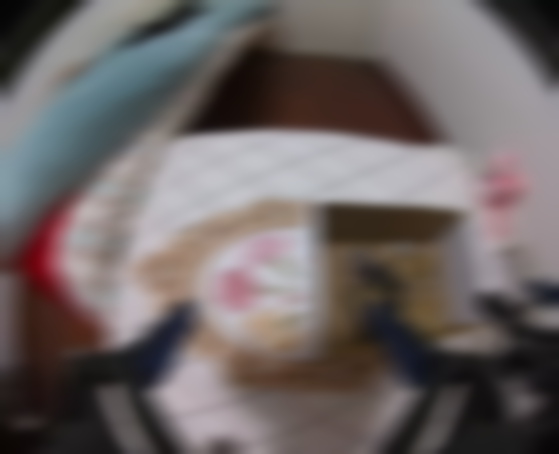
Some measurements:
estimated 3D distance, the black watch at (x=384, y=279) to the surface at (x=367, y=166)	16.9 centimeters
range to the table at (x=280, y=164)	27.5 centimeters
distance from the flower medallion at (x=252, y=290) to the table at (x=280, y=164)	16.6 centimeters
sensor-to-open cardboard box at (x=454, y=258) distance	18.4 centimeters
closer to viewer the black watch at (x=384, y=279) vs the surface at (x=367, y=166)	the black watch at (x=384, y=279)
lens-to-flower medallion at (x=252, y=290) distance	21.1 centimeters
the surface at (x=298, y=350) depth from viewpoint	18.6 centimeters
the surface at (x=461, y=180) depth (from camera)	26.9 centimeters
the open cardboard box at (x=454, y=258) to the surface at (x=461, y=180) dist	19.4 centimeters
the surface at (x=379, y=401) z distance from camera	15.7 centimeters
